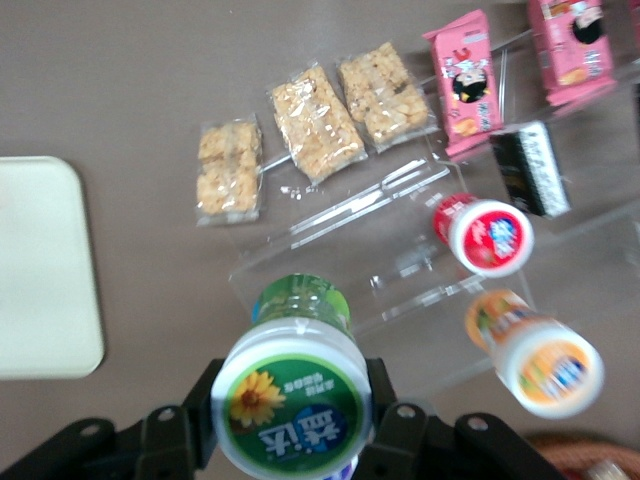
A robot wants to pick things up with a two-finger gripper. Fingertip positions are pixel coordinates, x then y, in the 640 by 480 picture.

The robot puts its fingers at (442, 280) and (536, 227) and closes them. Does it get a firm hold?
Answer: Yes

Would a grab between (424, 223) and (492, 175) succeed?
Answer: No

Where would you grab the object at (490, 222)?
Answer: [[456, 277], [499, 189]]

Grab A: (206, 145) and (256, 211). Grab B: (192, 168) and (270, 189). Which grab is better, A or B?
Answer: B

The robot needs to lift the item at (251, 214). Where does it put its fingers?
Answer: [[192, 173], [273, 167]]

